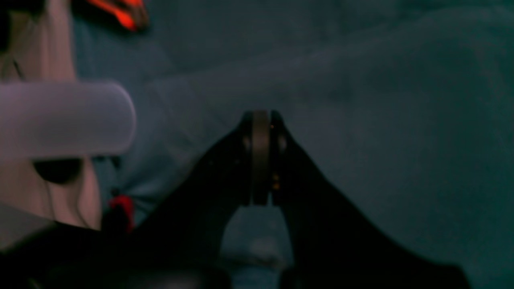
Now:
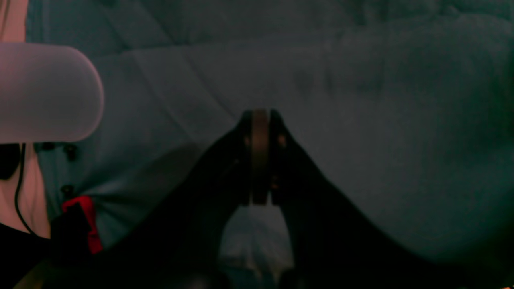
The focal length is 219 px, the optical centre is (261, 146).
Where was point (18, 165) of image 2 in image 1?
[78, 173]
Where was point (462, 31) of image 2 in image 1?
[425, 34]
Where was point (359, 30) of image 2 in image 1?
[328, 43]
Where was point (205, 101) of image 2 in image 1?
[208, 116]
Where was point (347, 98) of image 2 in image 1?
[322, 105]
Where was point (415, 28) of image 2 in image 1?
[379, 36]
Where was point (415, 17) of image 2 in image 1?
[378, 26]
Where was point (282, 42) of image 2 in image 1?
[264, 60]
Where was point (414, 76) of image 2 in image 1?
[381, 81]
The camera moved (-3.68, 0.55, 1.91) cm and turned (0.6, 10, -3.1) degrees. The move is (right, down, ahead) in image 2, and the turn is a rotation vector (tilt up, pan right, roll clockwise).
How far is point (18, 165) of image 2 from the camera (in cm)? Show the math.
In image 1: (78, 173)
Lens distortion: too large to triangulate
Depth by eye ≈ 22.9 cm
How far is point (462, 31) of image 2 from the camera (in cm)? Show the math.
In image 1: (425, 34)
Lens distortion: small
Corrected for the turn = (425, 34) rotated by (-0.6, -10, 3.1) degrees = (376, 55)
Shift in x = 376 − 462 = -86 px
Pixels from centre = 376 − 261 = 115 px
Depth = (focal length × move right − pixels from centre × move ahead) / shift = (219 × (-3.68) − 115 × 1.91) / (-86) = (-805.92 − 219.65) / (-86) = -1025.57 / (-86) = 11.9 cm
